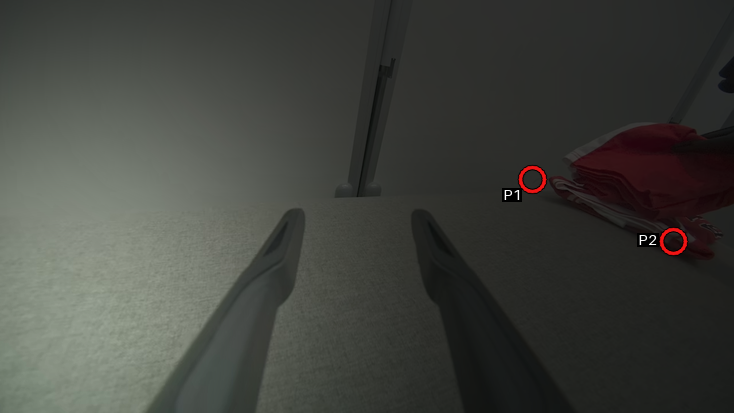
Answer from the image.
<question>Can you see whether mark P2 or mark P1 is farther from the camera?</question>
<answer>Mark P1 is deeper.</answer>
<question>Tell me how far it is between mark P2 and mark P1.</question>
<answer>562 mm</answer>
